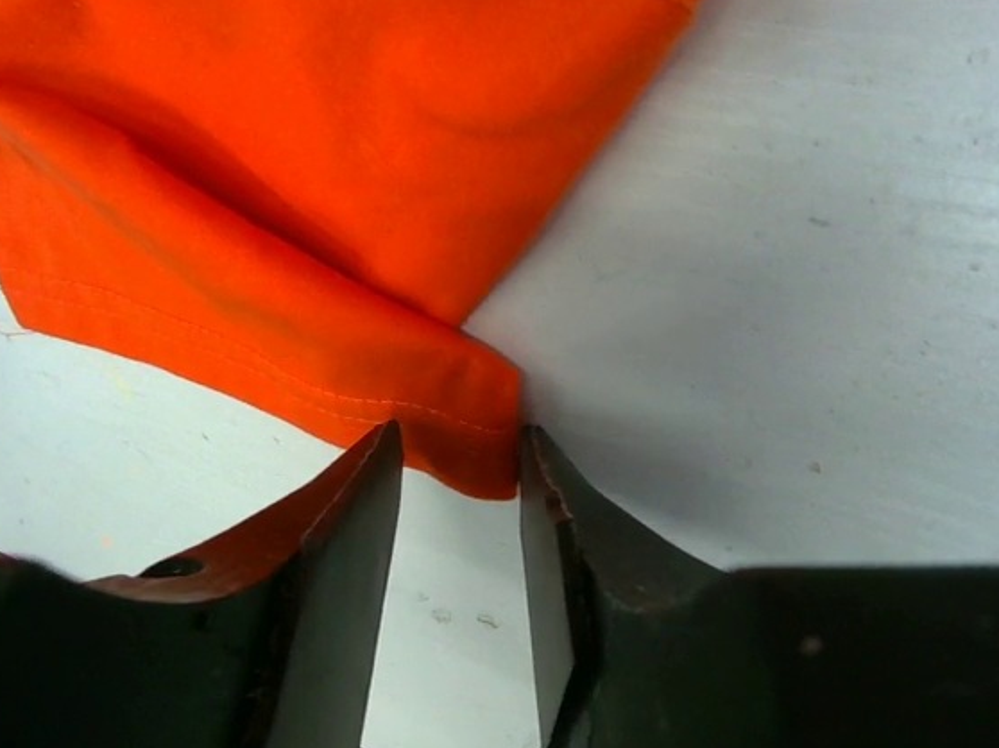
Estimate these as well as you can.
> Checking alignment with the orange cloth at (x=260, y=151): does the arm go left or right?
Confirmed: left.
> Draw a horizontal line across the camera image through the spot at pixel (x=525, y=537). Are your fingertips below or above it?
In the camera image, the fingertips are above the spot at pixel (x=525, y=537).
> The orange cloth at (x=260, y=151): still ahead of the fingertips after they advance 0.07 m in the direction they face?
No
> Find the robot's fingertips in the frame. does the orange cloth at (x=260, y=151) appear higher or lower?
The orange cloth at (x=260, y=151) is higher in the frame.
